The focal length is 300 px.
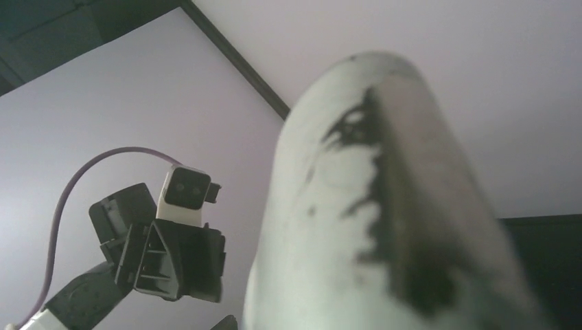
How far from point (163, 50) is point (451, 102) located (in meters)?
0.731

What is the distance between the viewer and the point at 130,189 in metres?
0.360

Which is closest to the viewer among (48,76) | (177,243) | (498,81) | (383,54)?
(177,243)

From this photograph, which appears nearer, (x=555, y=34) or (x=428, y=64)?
(x=555, y=34)

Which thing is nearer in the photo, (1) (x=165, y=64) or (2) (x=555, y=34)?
(2) (x=555, y=34)

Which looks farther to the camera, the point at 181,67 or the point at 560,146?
the point at 181,67

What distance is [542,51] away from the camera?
1.250ft

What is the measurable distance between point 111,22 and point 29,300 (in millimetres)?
3164

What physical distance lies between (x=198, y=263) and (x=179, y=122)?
601mm

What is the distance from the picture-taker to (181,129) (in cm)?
79.2

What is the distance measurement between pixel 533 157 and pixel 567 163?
41 millimetres

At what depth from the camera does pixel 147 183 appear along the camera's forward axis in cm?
73.4

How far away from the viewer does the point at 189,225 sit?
31.5 cm

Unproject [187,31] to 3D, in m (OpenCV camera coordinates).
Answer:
(-0.289, -0.386, 0.854)

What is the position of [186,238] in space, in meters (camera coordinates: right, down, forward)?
(-0.096, 0.068, 0.281)

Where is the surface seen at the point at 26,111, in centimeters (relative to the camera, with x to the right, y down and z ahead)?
(-60.5, -12.7, 68.0)

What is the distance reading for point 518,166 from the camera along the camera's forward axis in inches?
19.90

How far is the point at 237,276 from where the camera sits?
761mm

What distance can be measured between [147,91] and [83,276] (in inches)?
22.41

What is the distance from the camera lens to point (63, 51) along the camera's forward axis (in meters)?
2.865

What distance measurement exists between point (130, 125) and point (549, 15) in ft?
2.693

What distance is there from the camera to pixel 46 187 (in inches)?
26.08

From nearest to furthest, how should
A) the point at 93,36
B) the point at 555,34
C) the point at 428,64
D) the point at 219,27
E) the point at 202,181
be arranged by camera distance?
the point at 202,181
the point at 555,34
the point at 428,64
the point at 219,27
the point at 93,36
